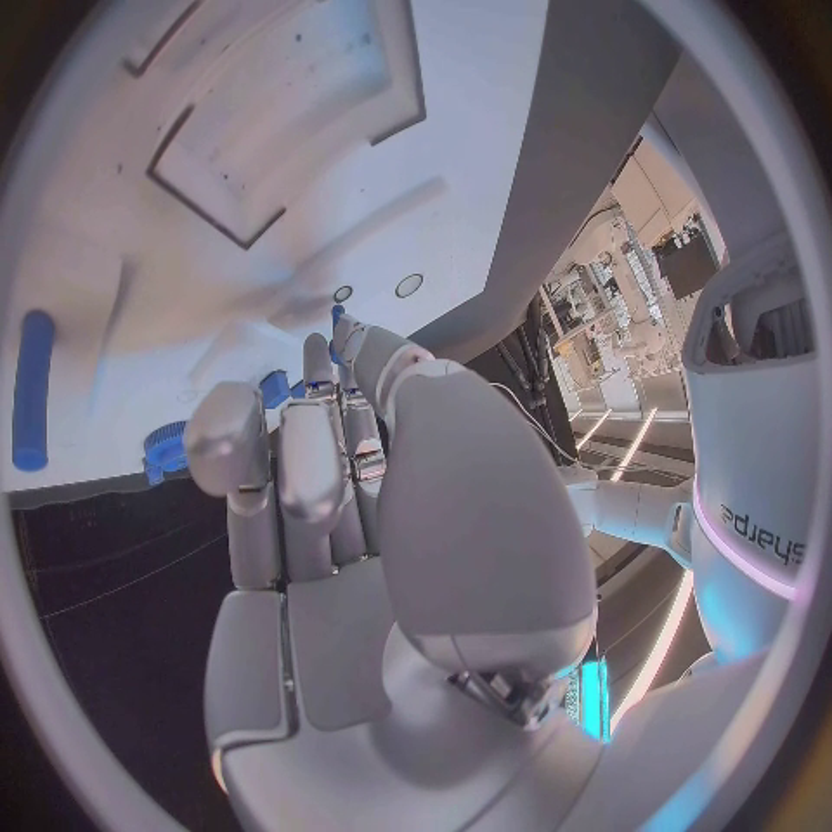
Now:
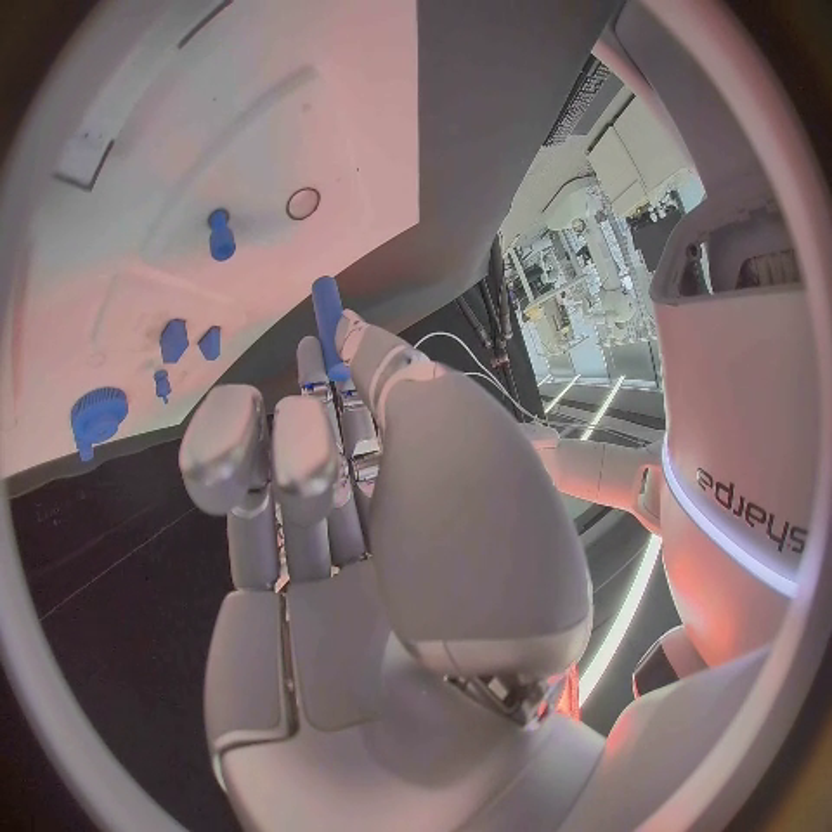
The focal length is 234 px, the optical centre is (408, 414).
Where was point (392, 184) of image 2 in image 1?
[472, 264]
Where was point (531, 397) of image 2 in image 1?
[565, 435]
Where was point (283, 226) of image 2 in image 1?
[390, 302]
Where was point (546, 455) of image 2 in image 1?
[584, 494]
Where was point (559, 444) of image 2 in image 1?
[597, 486]
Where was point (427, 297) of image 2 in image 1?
[474, 345]
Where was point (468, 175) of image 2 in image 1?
[528, 250]
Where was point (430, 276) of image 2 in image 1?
[481, 329]
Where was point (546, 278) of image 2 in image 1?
[575, 312]
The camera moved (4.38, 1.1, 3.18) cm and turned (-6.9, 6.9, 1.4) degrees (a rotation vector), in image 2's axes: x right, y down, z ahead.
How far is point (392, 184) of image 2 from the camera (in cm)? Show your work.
Match in image 1: (472, 264)
Lens distortion: too large to triangulate
Depth: about 14.5 cm
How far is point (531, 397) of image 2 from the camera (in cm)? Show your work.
Match in image 1: (565, 435)
Lens distortion: too large to triangulate
Depth: about 120.9 cm
